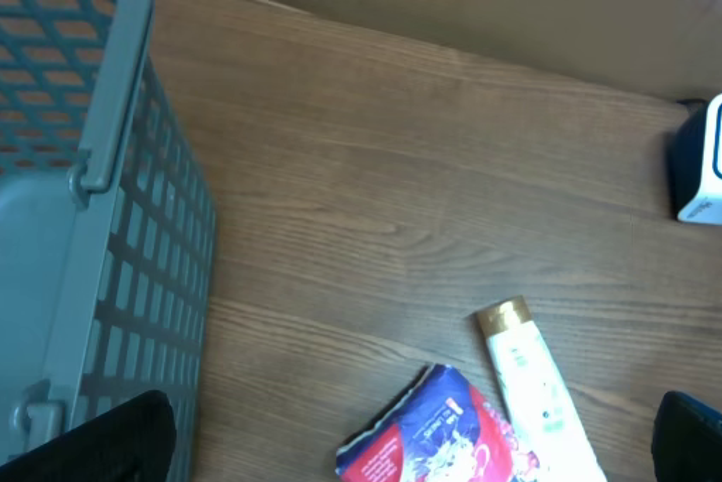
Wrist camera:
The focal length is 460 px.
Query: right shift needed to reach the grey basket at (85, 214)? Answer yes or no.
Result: No.
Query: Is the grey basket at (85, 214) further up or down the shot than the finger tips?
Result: Up.
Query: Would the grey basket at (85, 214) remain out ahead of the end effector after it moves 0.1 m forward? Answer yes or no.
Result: Yes.
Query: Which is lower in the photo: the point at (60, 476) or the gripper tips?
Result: The point at (60, 476).
